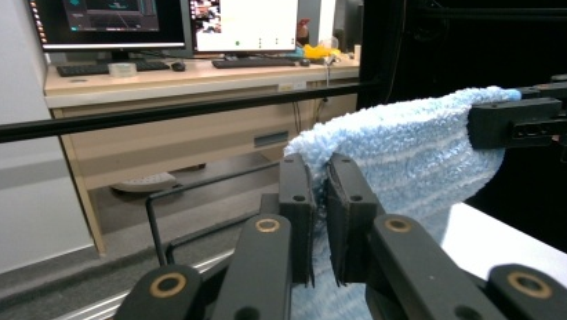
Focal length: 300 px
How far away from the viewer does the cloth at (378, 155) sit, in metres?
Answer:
About 0.120 metres from the camera.
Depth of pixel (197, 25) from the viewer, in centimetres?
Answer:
Maybe 148.9 centimetres.
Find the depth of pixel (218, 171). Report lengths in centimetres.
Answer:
Depth: 194.2 centimetres.
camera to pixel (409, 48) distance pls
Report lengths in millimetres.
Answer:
Close to 1384 millimetres.
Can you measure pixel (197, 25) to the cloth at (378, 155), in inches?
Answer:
The distance is about 62.8 inches.
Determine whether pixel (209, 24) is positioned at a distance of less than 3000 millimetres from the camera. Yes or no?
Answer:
yes
